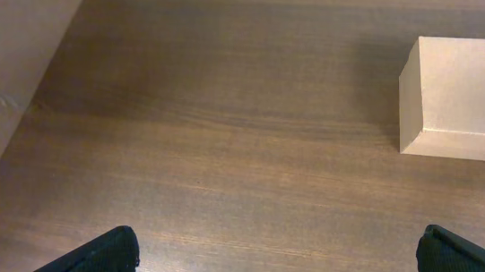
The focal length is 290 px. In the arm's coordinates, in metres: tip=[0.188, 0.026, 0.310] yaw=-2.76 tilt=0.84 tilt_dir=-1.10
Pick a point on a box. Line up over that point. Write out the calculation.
Box: at (484, 87)
Where the gripper would land: (305, 250)
Gap right in the picture ≈ 0.220 m
Gap up in the picture ≈ 0.184 m
Picture right, in the arm's axes = (cos(yaw), sin(yaw)) = (cos(-2.76), sin(-2.76)) = (-0.928, -0.372)
Picture up, in the arm's axes = (-sin(yaw), cos(yaw)) = (0.372, -0.928)
Move = gap right × picture right + gap up × picture up = 0.220 × (-0.928, -0.372) + 0.184 × (0.372, -0.928) = (-0.136, -0.253) m
New position = tip + move = (0.188, 0.026) + (-0.136, -0.253) = (0.052, -0.227) m
Distance to move = √((-0.136)² + (-0.253)²) = 0.287 m
Lined up to begin with (within 0.02 m)? 0.287 ≥ 0.02, so no
